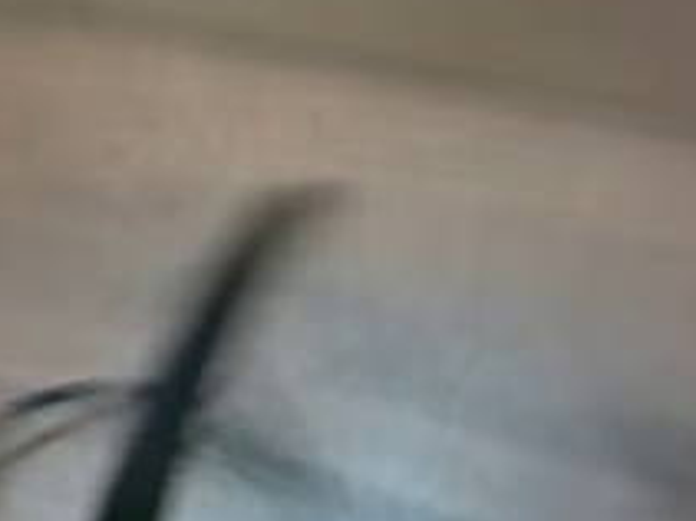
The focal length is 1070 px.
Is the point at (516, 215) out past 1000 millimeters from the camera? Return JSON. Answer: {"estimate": false}
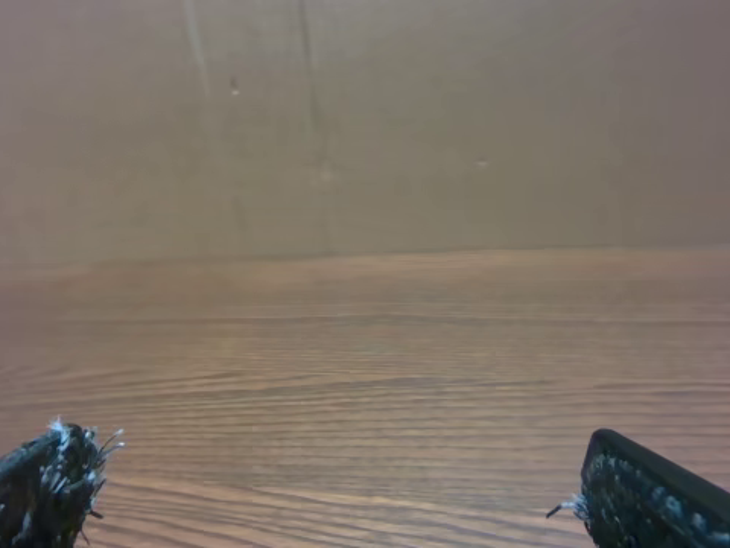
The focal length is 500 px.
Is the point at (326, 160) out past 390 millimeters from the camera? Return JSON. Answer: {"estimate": true}
